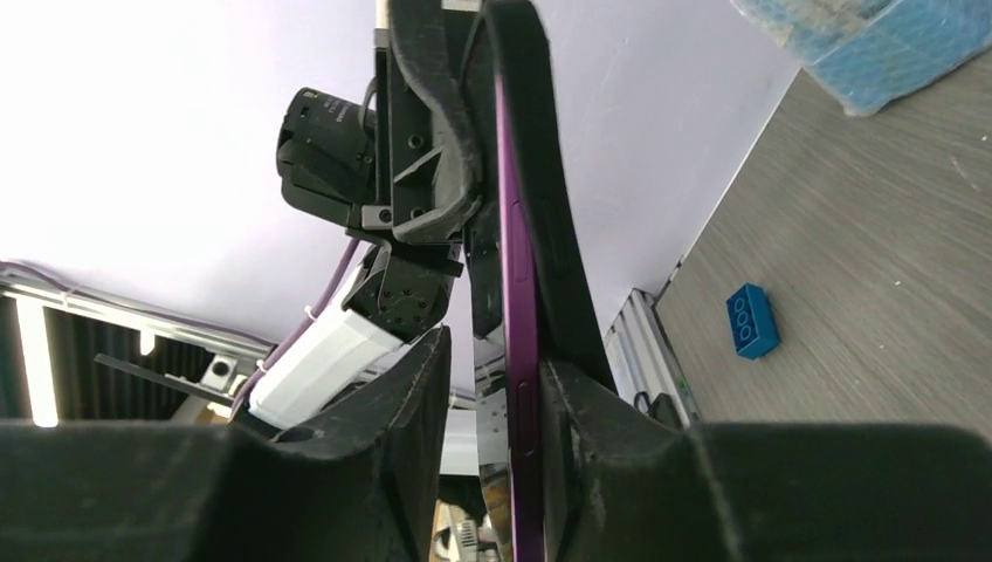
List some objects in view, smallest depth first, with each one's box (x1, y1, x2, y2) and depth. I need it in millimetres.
- blue plastic package: [732, 0, 992, 116], 364 mm
- blue toy brick: [726, 283, 779, 359], 456 mm

